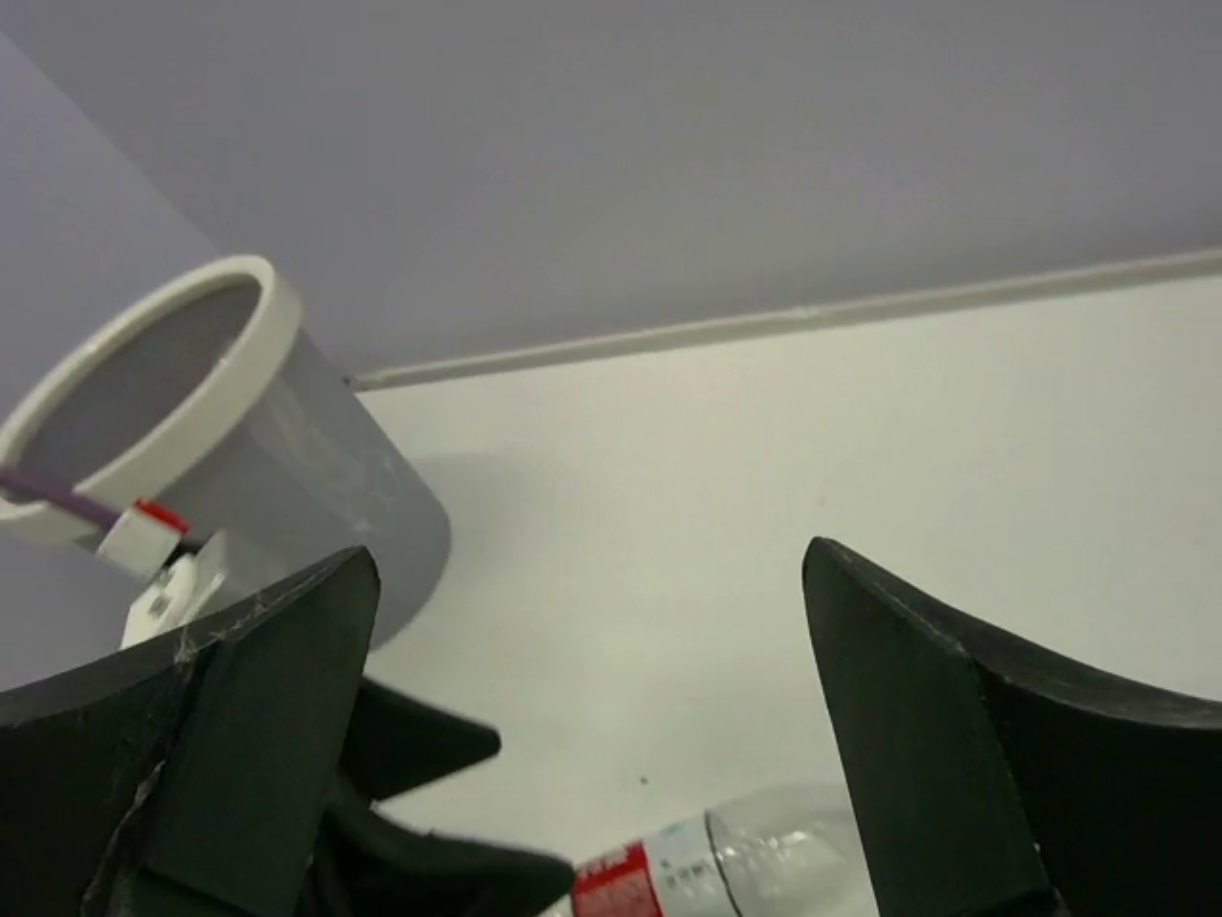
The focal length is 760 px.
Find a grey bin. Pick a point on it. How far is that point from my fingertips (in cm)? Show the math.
Where the fingertips would meet: pixel (588, 561), depth ≈ 14.9 cm
Grey bin: pixel (201, 405), depth ≈ 45.6 cm
Ahead = object depth - fingertip depth = 45.6 - 14.9 = 30.7 cm
Right of the fingertips ≈ -24.6 cm
Down from the fingertips ≈ -5.5 cm
Total distance = √(ahead² + right² + down²) = √(30.7² + (-24.6)² + (-5.5)²) = 39.7 cm
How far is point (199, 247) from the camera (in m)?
0.850
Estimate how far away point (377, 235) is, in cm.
77.9
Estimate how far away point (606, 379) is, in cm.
75.7
